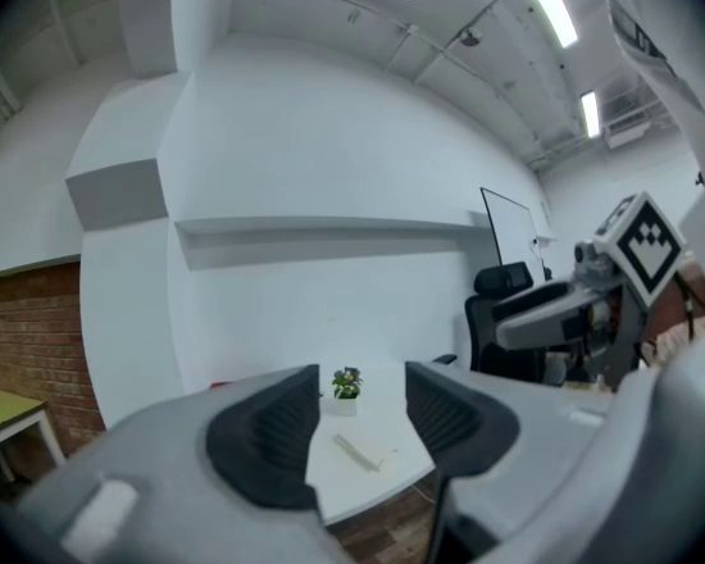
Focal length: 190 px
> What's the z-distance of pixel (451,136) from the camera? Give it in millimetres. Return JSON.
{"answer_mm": 1315}
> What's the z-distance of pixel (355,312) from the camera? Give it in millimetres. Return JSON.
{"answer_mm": 917}
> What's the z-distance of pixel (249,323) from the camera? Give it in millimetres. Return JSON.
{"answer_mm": 722}
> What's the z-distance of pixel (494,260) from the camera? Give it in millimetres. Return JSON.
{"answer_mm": 1530}
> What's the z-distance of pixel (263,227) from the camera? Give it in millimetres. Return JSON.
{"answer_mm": 741}
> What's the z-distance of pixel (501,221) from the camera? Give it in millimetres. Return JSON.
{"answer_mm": 1126}
